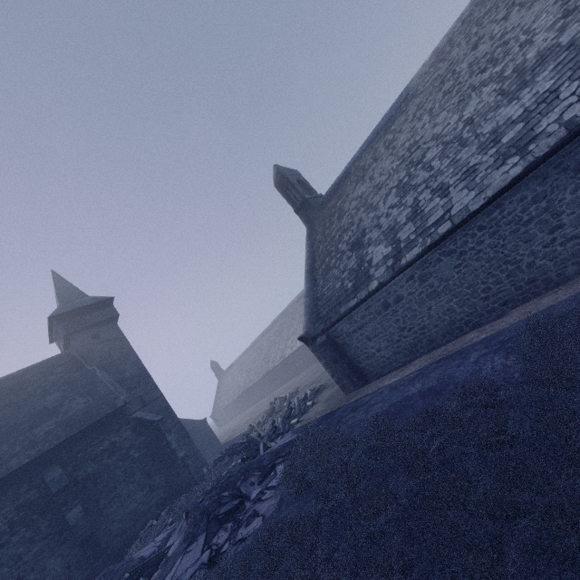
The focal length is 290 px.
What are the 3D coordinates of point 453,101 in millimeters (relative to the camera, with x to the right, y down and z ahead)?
(5685, -6535, 10078)

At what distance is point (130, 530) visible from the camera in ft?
50.3

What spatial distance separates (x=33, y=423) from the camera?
1653cm

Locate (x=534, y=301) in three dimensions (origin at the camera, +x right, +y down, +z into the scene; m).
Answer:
(6.51, 0.30, 7.73)

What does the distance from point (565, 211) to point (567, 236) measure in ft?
1.97

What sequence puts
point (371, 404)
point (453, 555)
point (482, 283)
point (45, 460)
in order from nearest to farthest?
point (453, 555), point (482, 283), point (371, 404), point (45, 460)

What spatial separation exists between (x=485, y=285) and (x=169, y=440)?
18.1 meters

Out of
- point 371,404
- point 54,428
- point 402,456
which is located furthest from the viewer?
point 54,428

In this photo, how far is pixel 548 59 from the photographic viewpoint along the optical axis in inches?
291

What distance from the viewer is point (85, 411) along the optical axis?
56.9 feet

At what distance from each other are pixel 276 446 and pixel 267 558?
7.13m

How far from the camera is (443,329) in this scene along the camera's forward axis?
31.6 feet

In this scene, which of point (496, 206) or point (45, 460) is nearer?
point (496, 206)

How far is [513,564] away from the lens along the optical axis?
2.59 m

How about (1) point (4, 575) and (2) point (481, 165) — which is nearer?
(2) point (481, 165)

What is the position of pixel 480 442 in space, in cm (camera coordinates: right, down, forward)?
(267, 214, 406)

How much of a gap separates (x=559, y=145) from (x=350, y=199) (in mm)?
8636

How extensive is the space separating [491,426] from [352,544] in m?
2.57

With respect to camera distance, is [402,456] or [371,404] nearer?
[402,456]

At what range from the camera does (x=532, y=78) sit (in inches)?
301

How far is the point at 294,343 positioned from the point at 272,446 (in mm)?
26605

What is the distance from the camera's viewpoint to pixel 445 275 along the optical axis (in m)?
9.05

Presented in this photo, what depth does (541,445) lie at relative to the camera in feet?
10.8
